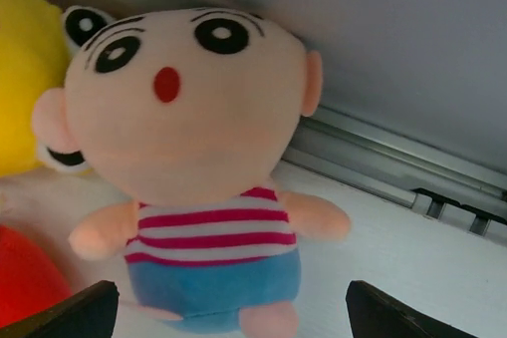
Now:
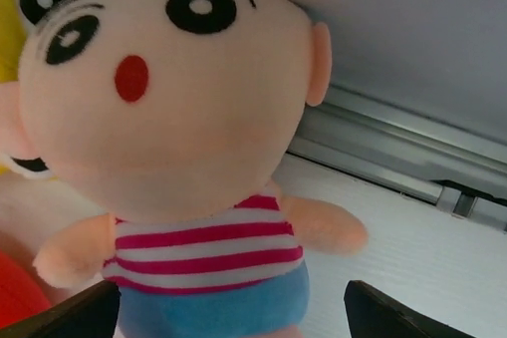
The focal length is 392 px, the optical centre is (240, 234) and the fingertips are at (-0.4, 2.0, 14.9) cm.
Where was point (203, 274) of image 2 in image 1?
[212, 250]
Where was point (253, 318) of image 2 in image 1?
[253, 291]
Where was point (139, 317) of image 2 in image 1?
[156, 286]
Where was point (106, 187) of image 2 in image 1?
[135, 174]
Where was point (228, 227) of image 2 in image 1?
[234, 211]
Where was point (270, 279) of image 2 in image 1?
[268, 257]
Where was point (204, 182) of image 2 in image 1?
[217, 171]
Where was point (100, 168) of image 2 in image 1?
[131, 156]
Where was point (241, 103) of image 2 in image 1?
[252, 110]
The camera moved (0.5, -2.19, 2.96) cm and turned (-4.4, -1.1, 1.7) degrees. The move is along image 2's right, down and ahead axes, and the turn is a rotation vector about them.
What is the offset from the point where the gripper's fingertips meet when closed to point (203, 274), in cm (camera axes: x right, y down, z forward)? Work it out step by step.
Same point in image 1: (212, 250)
Lens distortion: small
Corrected for the turn = (212, 250) rotated by (4.4, 1.1, -1.7) degrees = (220, 221)
Disparity in y = 221 − 274 = -53 px
Pixels from centre = 221 − 234 = -13 px
Depth = (focal length × move down − pixels from centre × move ahead) / disparity = (392 × (-2.19) − (-13) × 2.96) / (-53) = (-858.48 − (-38.48)) / (-53) = -820 / (-53) = 15.5 cm
Right of the camera = (x − centre x) × depth / focal length = (203 − 240) × 15.5 / 392 = -1.5 cm
Down from the camera = (y − centre y) × depth / focal length = (274 − 234) × 15.5 / 392 = 1.6 cm
Offset = (right, down, depth) − fingertips = (-1.5, 1.6, 15.5) − (-0.4, 2.0, 14.9) = (-1.1, -0.4, 0.6) cm
Between the fingers? maybe
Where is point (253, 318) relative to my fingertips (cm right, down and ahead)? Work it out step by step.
Same point in image 1: (253, 291)
Lens distortion: small
Corrected for the turn = (253, 291) rotated by (4.4, 1.1, -1.7) degrees = (262, 260)
Disparity in y = 260 − 318 = -58 px
Pixels from centre = 260 − 234 = 26 px
Depth = (focal length × move down − pixels from centre × move ahead) / disparity = (392 × (-2.19) − 26 × 2.96) / (-58) = (-858.48 − 76.96) / (-58) = -935.44 / (-58) = 16.1 cm
Right of the camera = (x − centre x) × depth / focal length = (253 − 240) × 16.1 / 392 = 0.5 cm
Down from the camera = (y − centre y) × depth / focal length = (318 − 234) × 16.1 / 392 = 3.5 cm
Offset = (right, down, depth) − fingertips = (0.5, 3.5, 16.1) − (-0.4, 2.0, 14.9) = (0.9, 1.5, 1.2) cm
Between the fingers? no
